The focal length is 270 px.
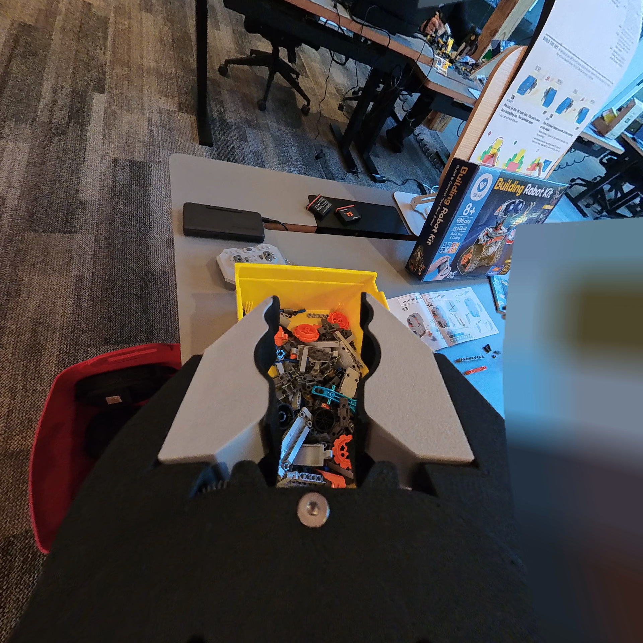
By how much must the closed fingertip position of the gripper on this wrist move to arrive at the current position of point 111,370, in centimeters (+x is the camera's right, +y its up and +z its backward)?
(-59.9, -15.5, -61.5)

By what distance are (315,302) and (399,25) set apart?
5.487ft

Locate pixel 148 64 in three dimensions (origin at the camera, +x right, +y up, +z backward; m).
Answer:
(-1.116, 1.655, -1.737)

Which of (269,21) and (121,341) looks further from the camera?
(269,21)

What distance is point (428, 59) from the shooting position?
1.41 m

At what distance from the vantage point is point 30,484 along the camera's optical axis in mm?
559

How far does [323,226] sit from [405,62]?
4.956 feet

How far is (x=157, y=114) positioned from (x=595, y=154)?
12.039 ft

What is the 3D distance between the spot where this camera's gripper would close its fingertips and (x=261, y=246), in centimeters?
32.9

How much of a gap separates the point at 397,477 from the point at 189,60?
2828mm

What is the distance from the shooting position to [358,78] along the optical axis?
9.667 feet

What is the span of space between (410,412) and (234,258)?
392mm

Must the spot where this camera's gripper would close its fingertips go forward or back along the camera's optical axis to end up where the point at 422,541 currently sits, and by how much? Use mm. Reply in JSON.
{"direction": "back", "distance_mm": 107}

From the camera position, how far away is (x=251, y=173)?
0.57 metres

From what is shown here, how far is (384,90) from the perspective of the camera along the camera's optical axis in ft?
6.20

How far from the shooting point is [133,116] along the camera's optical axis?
1.49m

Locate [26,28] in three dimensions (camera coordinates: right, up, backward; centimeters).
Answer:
(-163.2, 162.1, -149.3)

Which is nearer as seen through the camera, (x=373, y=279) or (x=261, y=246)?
(x=373, y=279)

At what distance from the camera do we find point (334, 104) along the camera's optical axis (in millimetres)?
2451

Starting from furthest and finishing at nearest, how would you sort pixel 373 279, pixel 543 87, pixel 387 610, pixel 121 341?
1. pixel 121 341
2. pixel 543 87
3. pixel 373 279
4. pixel 387 610

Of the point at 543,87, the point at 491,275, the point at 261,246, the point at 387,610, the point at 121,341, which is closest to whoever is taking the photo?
the point at 387,610

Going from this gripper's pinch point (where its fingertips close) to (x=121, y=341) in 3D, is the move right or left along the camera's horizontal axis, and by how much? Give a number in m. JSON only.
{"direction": "left", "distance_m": 0.721}

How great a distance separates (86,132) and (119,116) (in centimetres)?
22.4

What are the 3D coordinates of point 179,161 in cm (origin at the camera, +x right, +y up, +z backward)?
(-26.8, 30.3, -50.9)

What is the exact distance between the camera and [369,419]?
0.07 m

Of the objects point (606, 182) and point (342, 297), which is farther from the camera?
point (606, 182)

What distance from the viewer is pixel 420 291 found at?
59.8 centimetres
